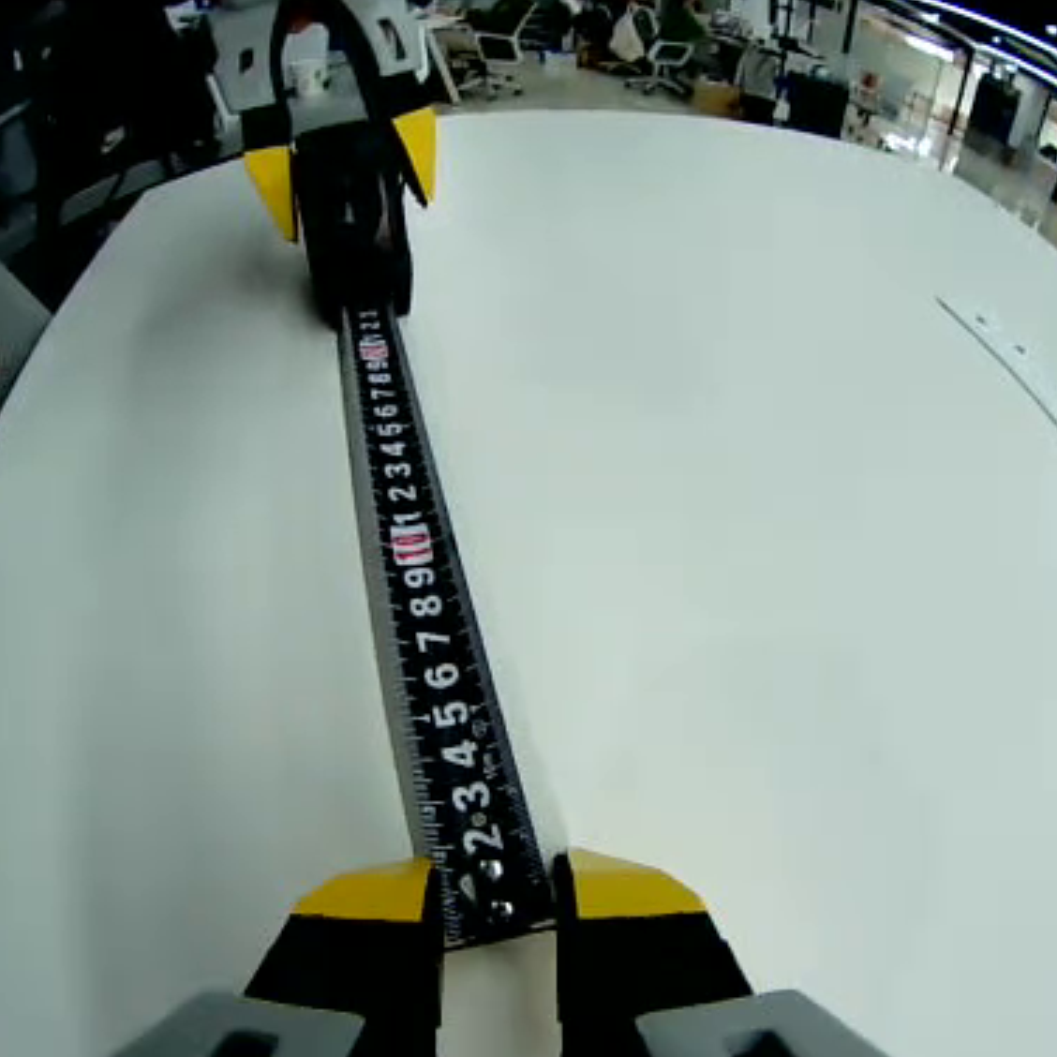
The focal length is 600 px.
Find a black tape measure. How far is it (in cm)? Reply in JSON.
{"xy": [454, 760], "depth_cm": 12.8}
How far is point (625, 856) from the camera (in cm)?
12.8
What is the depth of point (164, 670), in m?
0.159
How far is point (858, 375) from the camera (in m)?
0.229
